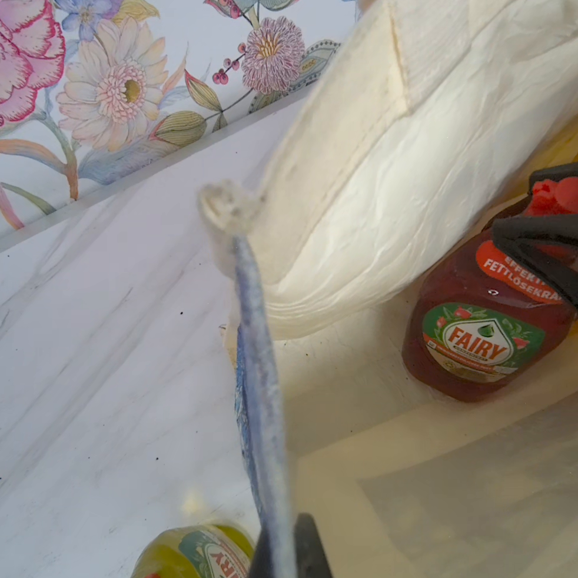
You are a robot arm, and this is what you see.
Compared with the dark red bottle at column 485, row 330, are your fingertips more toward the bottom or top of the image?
Bottom.

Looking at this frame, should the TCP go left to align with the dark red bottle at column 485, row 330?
No.

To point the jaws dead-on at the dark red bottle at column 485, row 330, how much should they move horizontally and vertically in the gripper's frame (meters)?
Right by 0.114 m, then down by 0.025 m.

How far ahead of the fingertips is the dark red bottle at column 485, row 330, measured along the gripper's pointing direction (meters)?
0.143 m.

